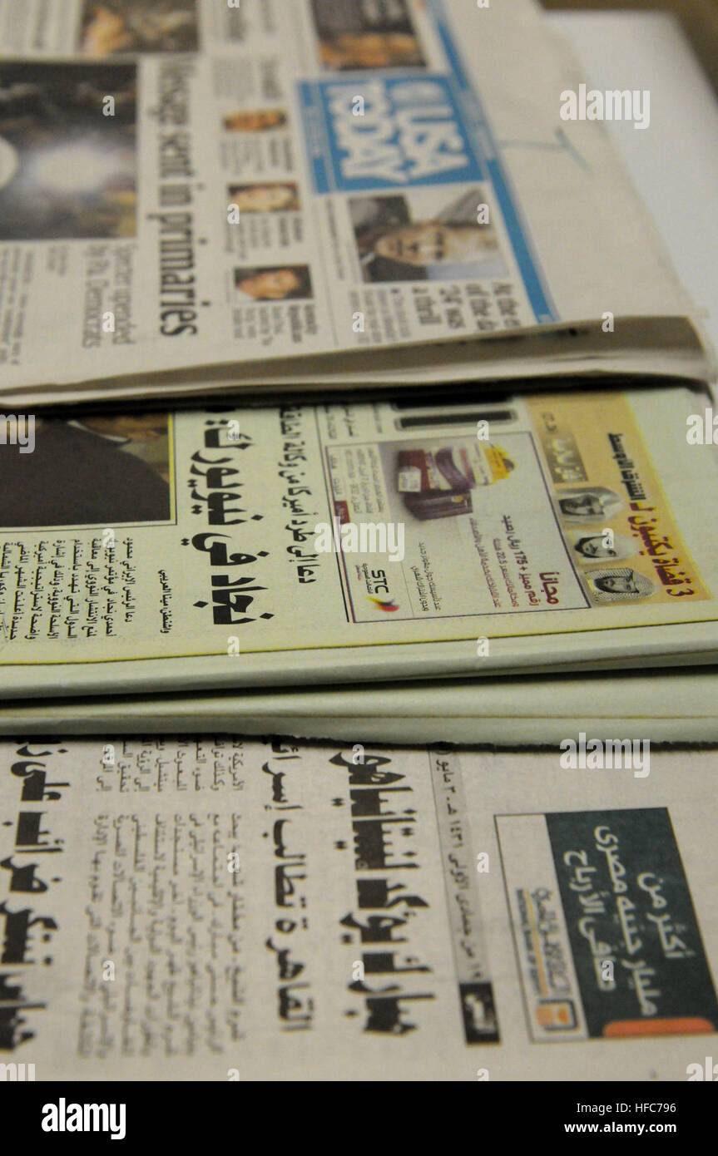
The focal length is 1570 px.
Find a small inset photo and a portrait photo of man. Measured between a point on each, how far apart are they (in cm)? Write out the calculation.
Small inset photo: at (426, 237), depth ≈ 51.9 cm
Portrait photo of man: at (266, 196), depth ≈ 53.6 cm
Offset across the image ≈ 5.7 cm
Depth offset = 53.6 - 51.9 = 1.7 cm
Distance = √(offset across the image² + depth offset²) = √(5.7² + 1.7²) = 5.9 cm
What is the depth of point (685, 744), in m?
0.428
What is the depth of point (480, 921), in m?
0.400
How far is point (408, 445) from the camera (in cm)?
47.5
